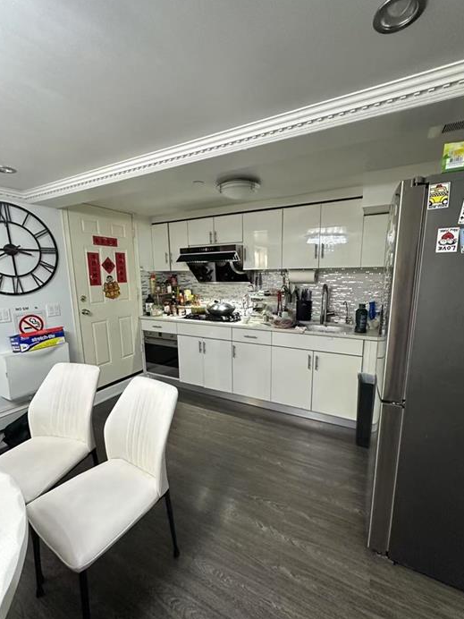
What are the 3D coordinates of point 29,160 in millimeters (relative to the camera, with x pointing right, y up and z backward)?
(-1396, 1022, -2013)

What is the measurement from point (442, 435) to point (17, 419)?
3.23m

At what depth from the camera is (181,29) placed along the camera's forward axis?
99 centimetres

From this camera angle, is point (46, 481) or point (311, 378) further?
point (311, 378)

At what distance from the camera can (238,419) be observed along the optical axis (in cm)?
287

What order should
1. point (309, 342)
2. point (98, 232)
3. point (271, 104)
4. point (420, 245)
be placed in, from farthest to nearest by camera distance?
point (98, 232)
point (309, 342)
point (271, 104)
point (420, 245)

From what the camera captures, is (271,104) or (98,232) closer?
(271,104)

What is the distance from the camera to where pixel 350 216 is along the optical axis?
2.70m

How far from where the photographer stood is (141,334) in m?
3.88

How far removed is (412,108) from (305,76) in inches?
19.5

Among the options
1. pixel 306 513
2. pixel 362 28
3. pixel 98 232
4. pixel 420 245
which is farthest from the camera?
pixel 98 232

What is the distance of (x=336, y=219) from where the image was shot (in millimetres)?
2763

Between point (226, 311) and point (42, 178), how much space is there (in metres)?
2.10

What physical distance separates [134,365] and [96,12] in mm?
3511

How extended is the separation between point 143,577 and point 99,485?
1.69ft

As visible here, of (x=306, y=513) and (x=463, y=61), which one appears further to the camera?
(x=306, y=513)

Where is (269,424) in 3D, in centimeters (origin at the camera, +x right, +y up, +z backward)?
(38, -116, -276)

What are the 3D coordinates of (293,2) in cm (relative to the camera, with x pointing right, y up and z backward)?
(19, 92, -90)

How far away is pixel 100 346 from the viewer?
11.2 ft

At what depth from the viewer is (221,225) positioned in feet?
11.0

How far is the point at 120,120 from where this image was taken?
153cm

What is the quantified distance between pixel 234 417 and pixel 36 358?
203 cm

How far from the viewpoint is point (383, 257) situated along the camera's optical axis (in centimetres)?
261
